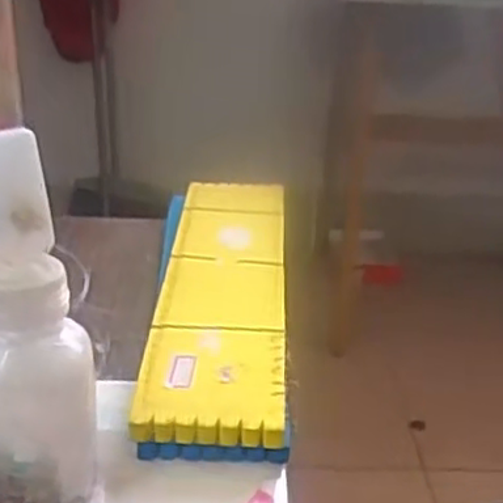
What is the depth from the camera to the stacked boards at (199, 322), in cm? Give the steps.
Edges: (216, 183), (208, 458)
True size across the view ≈ 18.5 cm
Size in the image = sqrt((216 - 208)^2 + (458 - 183)^2) = 275 px
Focal length ≈ 840 px
Depth = focal length * true size / size in the image = 840 * 18.5 / 275 = 56.5 cm
